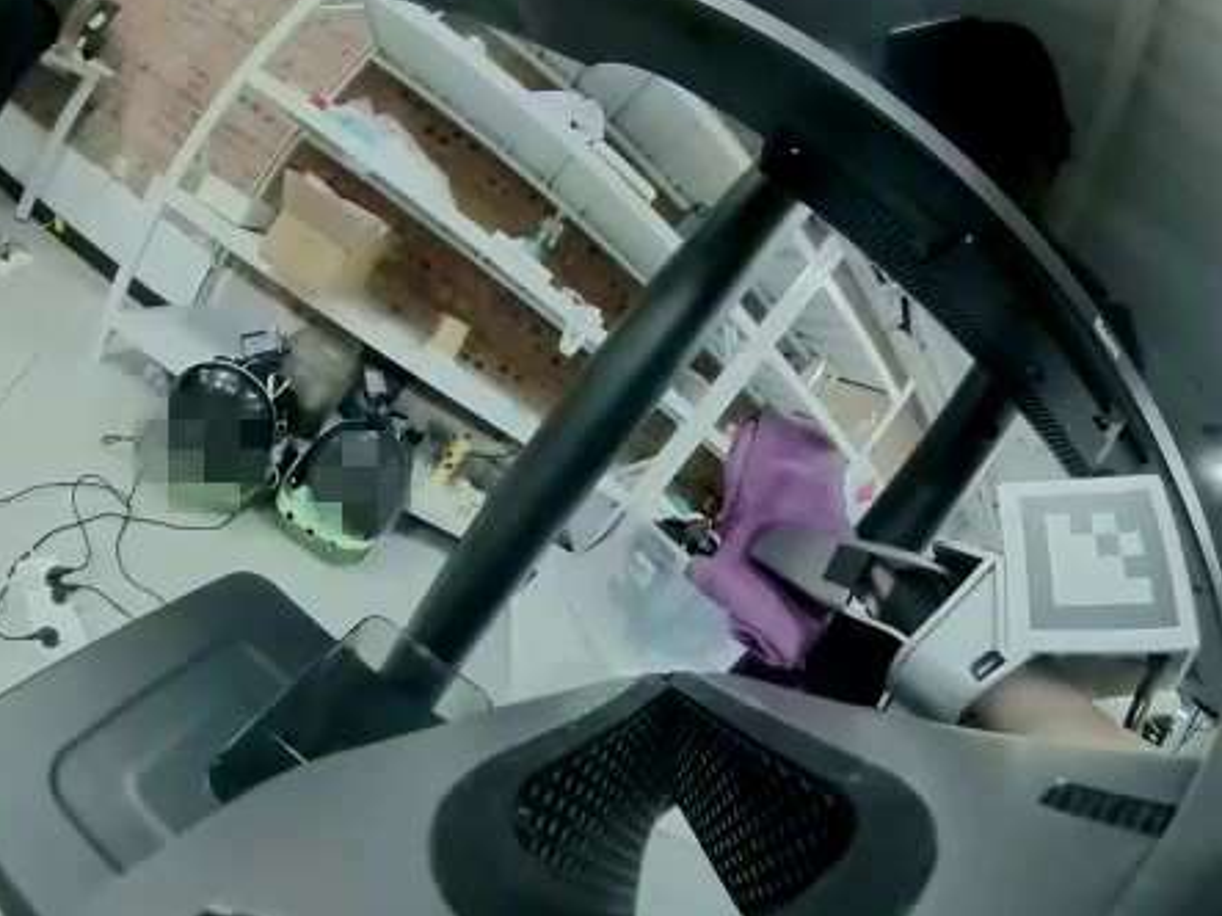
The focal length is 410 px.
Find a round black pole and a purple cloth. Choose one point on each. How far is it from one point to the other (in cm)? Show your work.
Round black pole: pixel (561, 464), depth ~ 23.4 cm
Purple cloth: pixel (782, 467), depth ~ 22.7 cm
Difference across the image ~ 12.5 cm
Depth difference = 23.4 - 22.7 = 0.7 cm
Straight-line distance = sqrt(difference across the image**2 + depth difference**2) = sqrt(12.5**2 + 0.7**2) = 12.5 cm
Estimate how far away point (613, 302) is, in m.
1.998
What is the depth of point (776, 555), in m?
0.205
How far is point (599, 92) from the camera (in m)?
1.374
